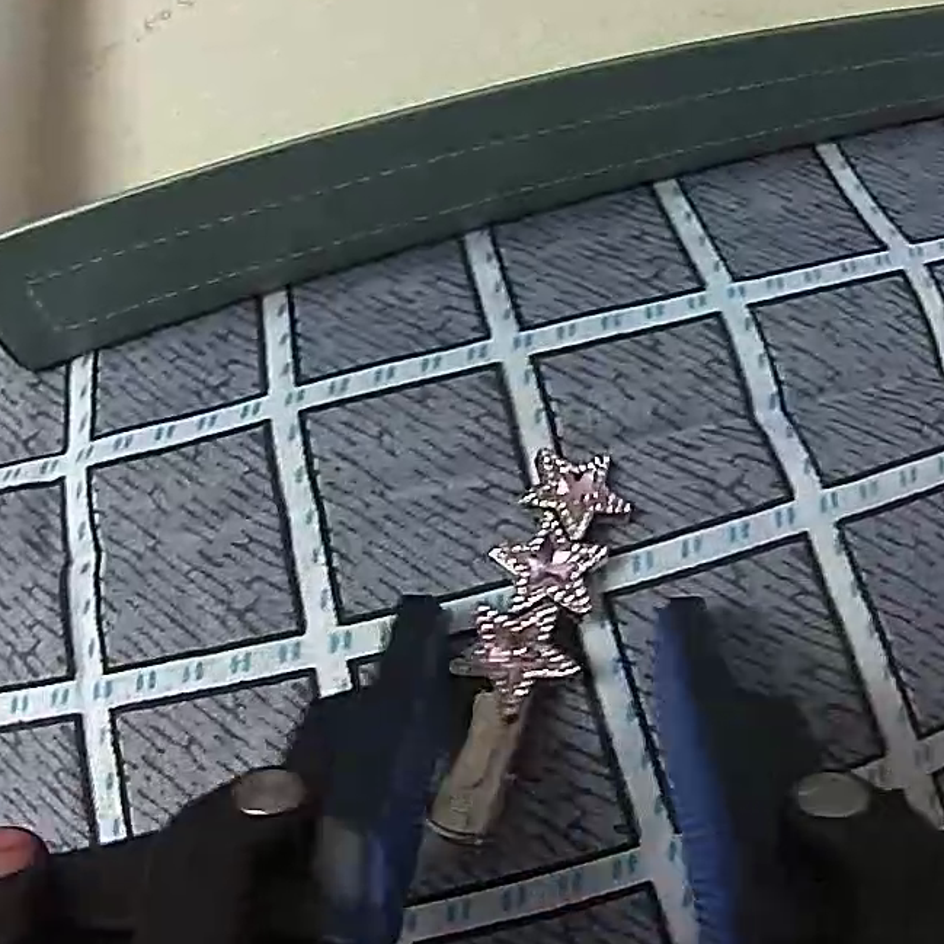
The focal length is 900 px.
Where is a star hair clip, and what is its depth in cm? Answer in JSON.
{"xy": [514, 649], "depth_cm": 12.3}
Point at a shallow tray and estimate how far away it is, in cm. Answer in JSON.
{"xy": [361, 0], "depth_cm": 19.8}
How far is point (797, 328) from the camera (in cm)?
15.2
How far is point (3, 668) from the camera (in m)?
0.119
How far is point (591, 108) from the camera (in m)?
0.145
